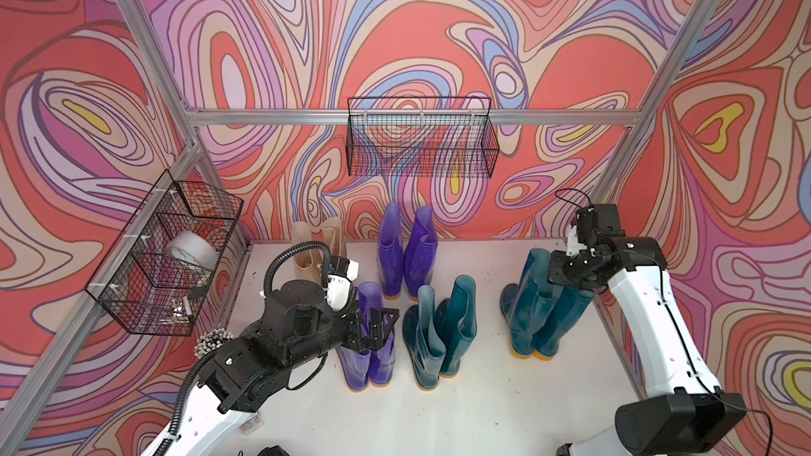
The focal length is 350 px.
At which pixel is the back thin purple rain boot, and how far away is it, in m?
(390, 245), 0.854 m
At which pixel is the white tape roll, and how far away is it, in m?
(192, 248), 0.752 m
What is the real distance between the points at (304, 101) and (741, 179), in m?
0.97
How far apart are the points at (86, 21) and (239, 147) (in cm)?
39.3
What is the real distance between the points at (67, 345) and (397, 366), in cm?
67.0
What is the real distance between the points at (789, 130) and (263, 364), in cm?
90.7
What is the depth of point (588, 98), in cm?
90.3
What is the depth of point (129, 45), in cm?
73.9
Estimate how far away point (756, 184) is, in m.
0.63
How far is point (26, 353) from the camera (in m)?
0.53
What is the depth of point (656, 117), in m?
0.89
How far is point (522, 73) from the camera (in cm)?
86.5
